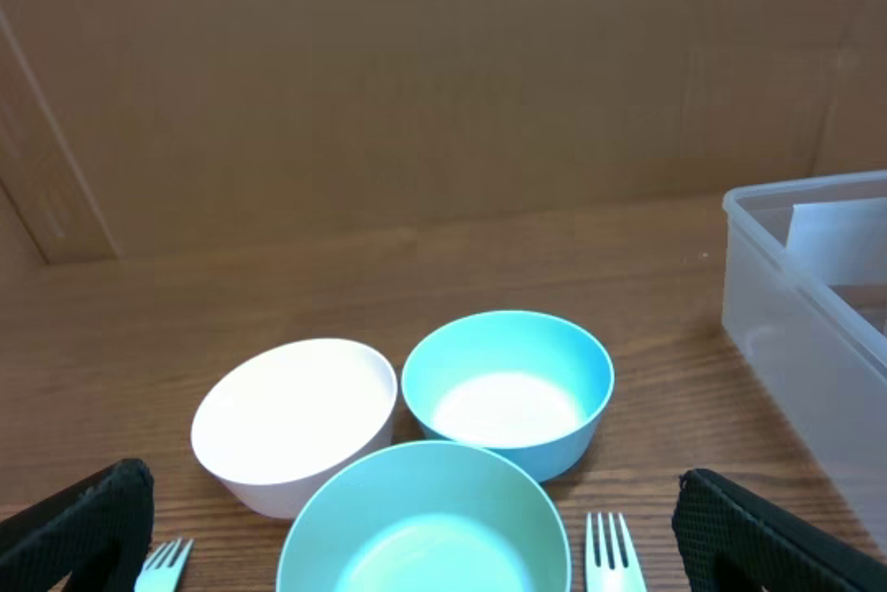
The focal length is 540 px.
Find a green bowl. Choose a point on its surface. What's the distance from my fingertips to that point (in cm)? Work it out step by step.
Where the fingertips would meet: at (413, 487), depth ≈ 9.5 cm
Green bowl: at (434, 518), depth ≈ 27.3 cm
Ahead = object depth - fingertip depth = 27.3 - 9.5 = 17.8 cm
Right of the fingertips ≈ 0.9 cm
Down from the fingertips ≈ 7.9 cm
Straight-line distance = sqrt(ahead^2 + right^2 + down^2) = sqrt(17.8^2 + 0.9^2 + 7.9^2) = 19.5 cm
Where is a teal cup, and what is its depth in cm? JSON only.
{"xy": [510, 370], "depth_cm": 37.0}
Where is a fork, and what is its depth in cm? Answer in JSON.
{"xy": [163, 566], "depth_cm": 27.0}
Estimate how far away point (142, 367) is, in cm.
44.9
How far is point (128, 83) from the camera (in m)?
0.543
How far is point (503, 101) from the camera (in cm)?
53.7
